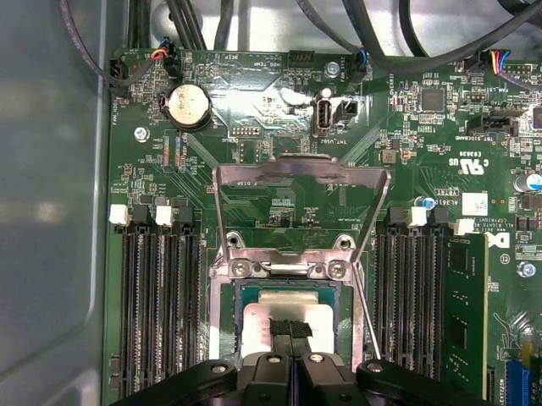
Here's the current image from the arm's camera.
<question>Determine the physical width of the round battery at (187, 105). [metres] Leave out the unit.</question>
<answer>0.022</answer>
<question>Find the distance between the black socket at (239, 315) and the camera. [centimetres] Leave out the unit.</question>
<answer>16.2</answer>
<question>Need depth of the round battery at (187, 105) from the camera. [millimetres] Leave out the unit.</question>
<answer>163</answer>
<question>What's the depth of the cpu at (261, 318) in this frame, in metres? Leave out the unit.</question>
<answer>0.158</answer>
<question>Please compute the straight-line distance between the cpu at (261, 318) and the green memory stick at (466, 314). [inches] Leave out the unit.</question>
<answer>3.6</answer>
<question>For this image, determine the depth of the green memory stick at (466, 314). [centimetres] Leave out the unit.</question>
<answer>14.6</answer>
